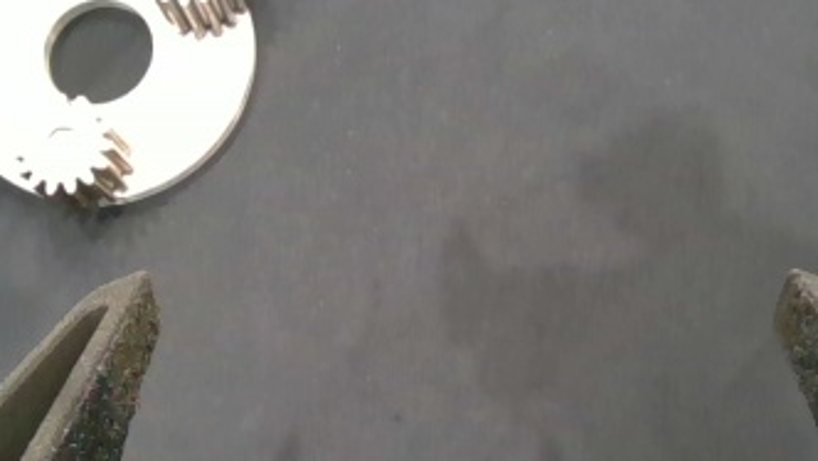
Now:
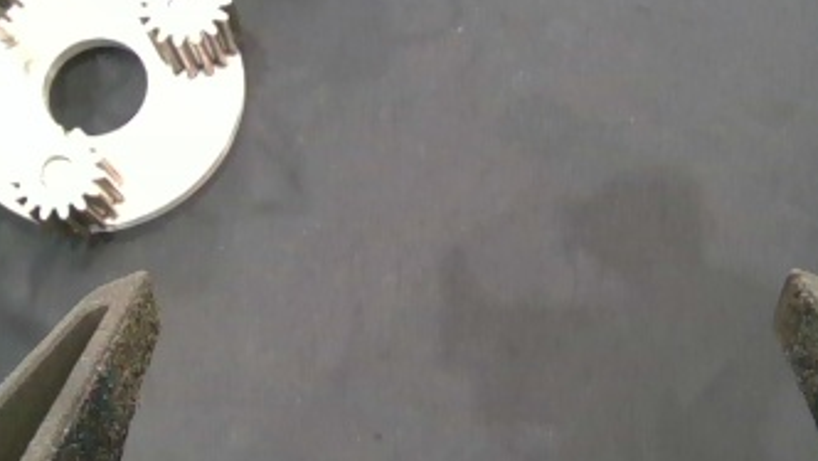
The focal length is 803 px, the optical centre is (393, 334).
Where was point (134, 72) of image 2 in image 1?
[138, 35]
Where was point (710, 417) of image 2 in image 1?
[745, 399]
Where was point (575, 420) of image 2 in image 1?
[603, 401]
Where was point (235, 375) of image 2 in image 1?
[249, 354]
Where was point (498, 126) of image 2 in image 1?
[525, 90]
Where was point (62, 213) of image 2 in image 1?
[69, 187]
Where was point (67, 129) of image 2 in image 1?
[71, 97]
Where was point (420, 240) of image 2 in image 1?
[441, 211]
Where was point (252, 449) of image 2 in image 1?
[267, 431]
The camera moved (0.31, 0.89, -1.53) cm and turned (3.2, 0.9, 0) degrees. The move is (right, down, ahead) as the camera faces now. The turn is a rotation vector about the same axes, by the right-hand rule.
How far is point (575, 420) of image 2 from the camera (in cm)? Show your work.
Same point in image 1: (603, 401)
Lens distortion: small
Without the rotation = (603, 401) rotated by (-3.2, -0.9, 0) degrees = (591, 446)
Parallax in y = 446 - 420 = 26 px
Pixels from centre = 446 - 334 = 112 px
Depth = (focal length * move down - pixels from centre * move ahead) / parallax = (803 * 0.89 - 112 * (-1.53)) / 26 = (714.67 - (-171.36)) / 26 = 886.03 / 26 = 34.1 cm
